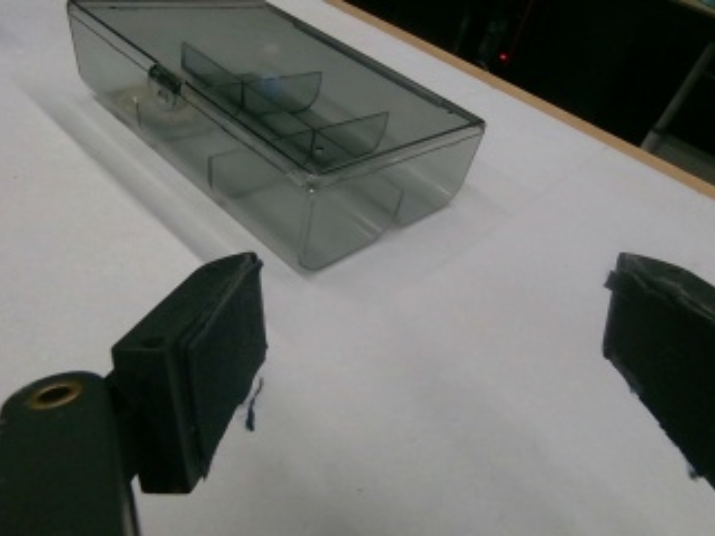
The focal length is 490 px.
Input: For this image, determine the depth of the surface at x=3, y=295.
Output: 17.1 cm.
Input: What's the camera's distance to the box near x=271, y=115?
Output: 29.5 cm.
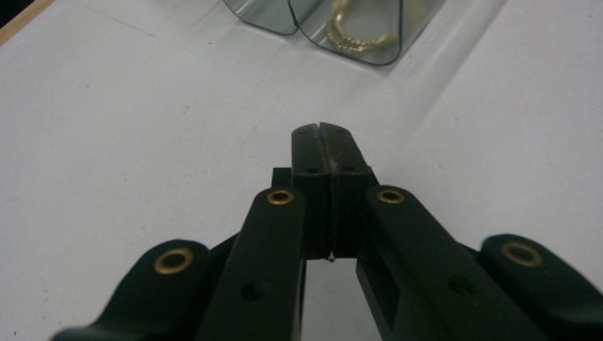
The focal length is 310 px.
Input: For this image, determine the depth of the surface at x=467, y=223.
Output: 10.9 cm.
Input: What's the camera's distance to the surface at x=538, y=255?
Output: 6.1 cm.
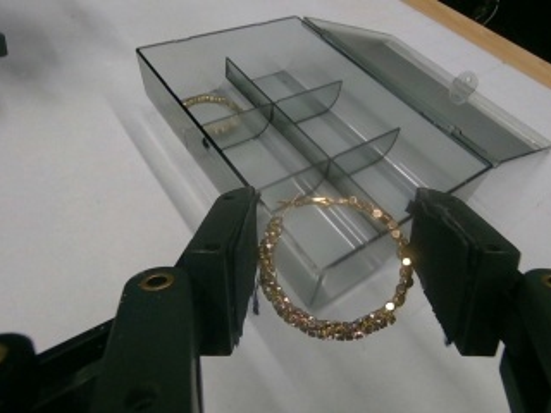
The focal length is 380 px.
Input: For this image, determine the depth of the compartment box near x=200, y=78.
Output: 27.0 cm.
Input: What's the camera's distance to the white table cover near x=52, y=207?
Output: 21.0 cm.
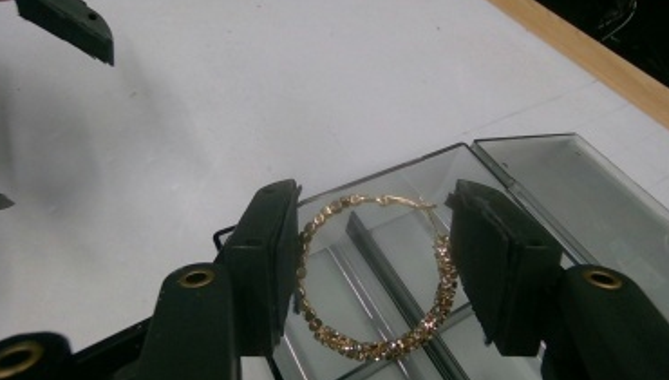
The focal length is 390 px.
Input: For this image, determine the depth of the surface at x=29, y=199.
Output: 19.4 cm.
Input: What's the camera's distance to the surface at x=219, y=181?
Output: 21.3 cm.
